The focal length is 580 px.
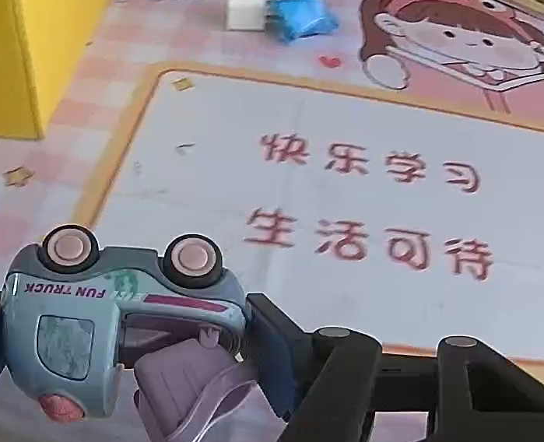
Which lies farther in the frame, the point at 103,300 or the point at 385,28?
the point at 385,28

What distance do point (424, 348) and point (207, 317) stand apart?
0.172 m

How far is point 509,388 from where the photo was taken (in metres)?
0.084

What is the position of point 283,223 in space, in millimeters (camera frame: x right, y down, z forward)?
(6, 1, 302)

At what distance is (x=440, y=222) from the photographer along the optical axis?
12.46 inches

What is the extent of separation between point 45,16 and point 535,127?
0.341 metres

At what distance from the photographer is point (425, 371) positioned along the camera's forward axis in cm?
9.3

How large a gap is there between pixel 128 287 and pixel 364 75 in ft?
1.081

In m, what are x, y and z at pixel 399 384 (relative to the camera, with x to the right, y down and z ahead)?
(0.022, 0.026, 0.091)

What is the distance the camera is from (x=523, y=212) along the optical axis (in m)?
0.332

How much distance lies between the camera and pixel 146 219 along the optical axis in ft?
0.961

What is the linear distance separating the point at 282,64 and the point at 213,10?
9.4cm

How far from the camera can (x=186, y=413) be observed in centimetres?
11.2

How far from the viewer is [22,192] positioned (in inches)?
11.51

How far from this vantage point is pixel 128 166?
317 millimetres

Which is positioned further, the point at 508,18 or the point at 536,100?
the point at 508,18

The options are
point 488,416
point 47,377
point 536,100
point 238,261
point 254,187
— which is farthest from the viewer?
point 536,100

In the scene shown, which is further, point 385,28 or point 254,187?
point 385,28

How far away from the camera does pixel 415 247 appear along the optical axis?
30.3 centimetres

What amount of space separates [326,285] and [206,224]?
0.225ft

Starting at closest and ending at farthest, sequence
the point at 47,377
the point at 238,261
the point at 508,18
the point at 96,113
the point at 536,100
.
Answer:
1. the point at 47,377
2. the point at 238,261
3. the point at 96,113
4. the point at 536,100
5. the point at 508,18

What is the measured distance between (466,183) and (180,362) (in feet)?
0.882

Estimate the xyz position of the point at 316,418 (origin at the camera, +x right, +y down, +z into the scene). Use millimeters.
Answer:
(7, 26, 74)
